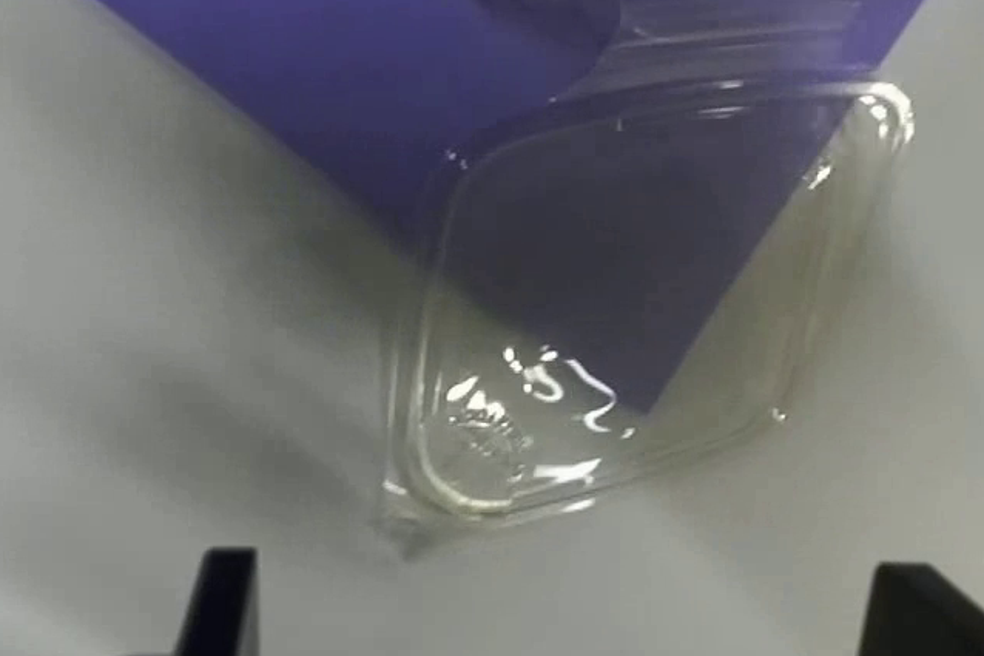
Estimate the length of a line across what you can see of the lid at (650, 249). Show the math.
Physical size: about 12.7 cm
Endpoints: (650, 93), (650, 470)
Size in the image = 470 - 93 = 377 px
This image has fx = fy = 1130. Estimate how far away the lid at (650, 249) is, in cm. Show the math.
Distance = focal length * physical size / size in the image = 1130 * 12.7 / 377 = 38.1 cm
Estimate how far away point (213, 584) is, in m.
0.145
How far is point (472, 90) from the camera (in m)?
0.316
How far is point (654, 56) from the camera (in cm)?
33.9
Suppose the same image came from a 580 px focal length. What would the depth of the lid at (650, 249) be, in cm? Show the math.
Distance = focal length * physical size / size in the image = 580 * 12.7 / 377 = 19.5 cm
